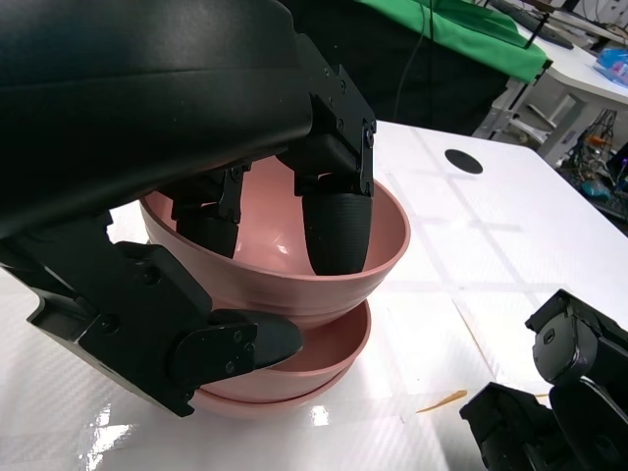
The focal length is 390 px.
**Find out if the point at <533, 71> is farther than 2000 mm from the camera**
no

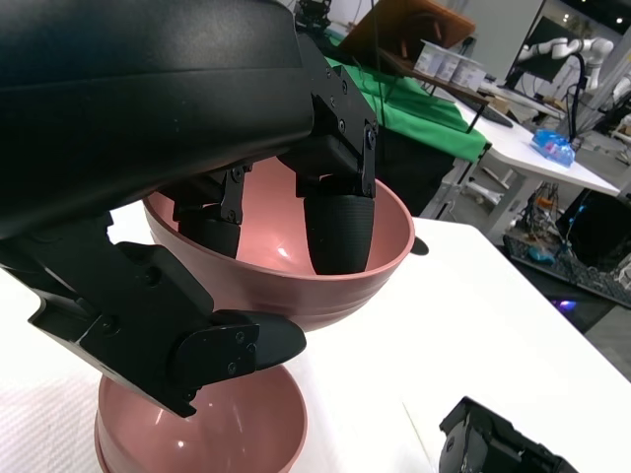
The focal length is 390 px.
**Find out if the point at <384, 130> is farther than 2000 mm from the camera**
no

